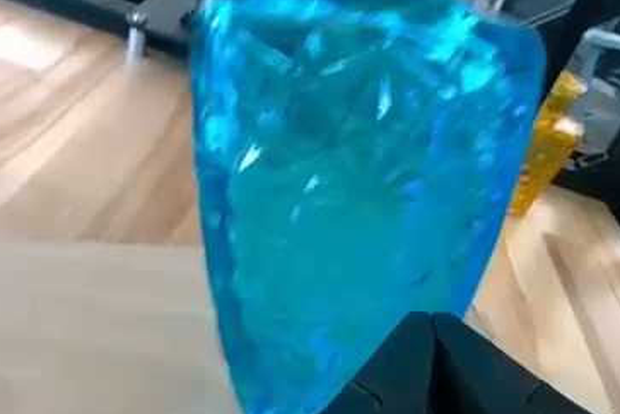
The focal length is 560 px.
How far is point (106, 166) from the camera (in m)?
0.29
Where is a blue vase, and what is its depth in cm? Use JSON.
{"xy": [359, 151], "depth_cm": 10.2}
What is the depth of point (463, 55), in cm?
10.3
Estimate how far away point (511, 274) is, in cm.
35.3
